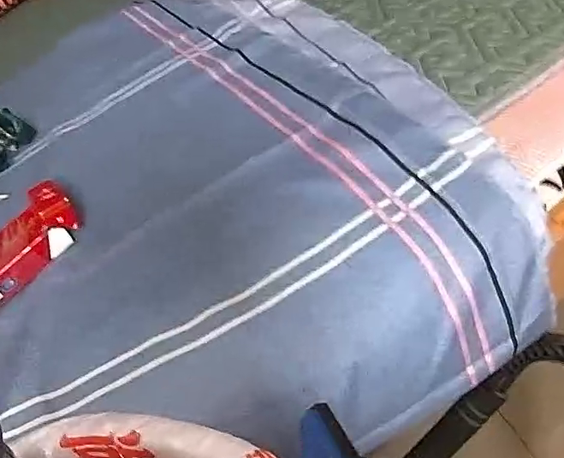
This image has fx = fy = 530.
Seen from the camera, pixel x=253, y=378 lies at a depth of 26.9 cm.
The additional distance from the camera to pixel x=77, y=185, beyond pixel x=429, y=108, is 5.7 cm.
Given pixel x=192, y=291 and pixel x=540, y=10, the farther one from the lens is pixel x=540, y=10.
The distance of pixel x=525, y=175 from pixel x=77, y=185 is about 34.6 cm.
